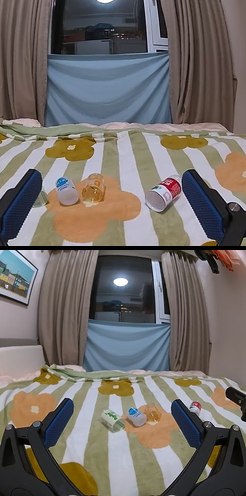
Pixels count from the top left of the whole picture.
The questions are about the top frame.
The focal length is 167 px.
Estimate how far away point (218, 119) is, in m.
1.17
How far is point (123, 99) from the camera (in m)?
1.35
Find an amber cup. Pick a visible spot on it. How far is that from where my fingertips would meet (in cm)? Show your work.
Where the fingertips would meet: at (112, 168), depth ≈ 12.9 cm
Amber cup: at (93, 191), depth ≈ 43.1 cm
Ahead = object depth − fingertip depth = 43.1 − 12.9 = 30.2 cm
Right of the fingertips ≈ -5.0 cm
Down from the fingertips ≈ 15.2 cm
Distance = √(ahead² + right² + down²) = √(30.2² + (-5.0)² + 15.2²) = 34.2 cm
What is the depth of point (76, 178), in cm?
54.7
